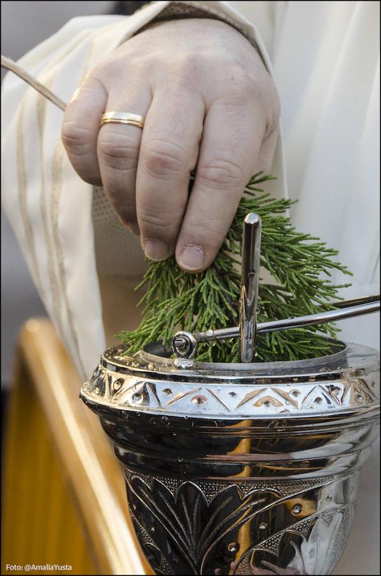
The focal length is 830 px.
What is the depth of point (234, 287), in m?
0.41
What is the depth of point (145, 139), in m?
0.39
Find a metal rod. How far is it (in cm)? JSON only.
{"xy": [249, 285], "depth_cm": 36.6}
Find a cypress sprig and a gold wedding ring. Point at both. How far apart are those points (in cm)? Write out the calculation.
Cypress sprig: at (223, 289), depth ≈ 40.7 cm
Gold wedding ring: at (123, 118), depth ≈ 39.9 cm
Difference in the image plane ≈ 9.5 cm
Depth difference = 40.7 - 39.9 = 0.8 cm
Straight-line distance = √(difference in the image plane² + depth difference²) = √(9.5² + 0.8²) = 9.5 cm
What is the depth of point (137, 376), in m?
0.37
